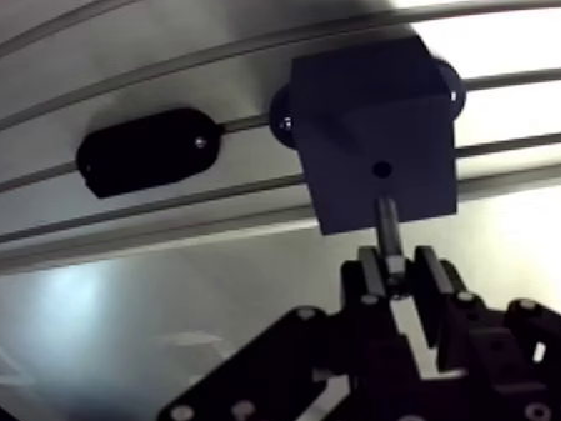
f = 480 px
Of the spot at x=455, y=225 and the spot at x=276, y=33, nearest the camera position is the spot at x=276, y=33.
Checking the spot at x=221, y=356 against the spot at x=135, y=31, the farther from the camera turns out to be the spot at x=221, y=356.
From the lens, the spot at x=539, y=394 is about 8.2 centimetres away.
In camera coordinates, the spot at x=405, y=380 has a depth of 9.4 centimetres.
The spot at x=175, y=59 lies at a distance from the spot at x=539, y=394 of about 25.8 centimetres.
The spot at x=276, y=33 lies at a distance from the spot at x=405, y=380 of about 21.6 centimetres.
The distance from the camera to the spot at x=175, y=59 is 27.3 centimetres.
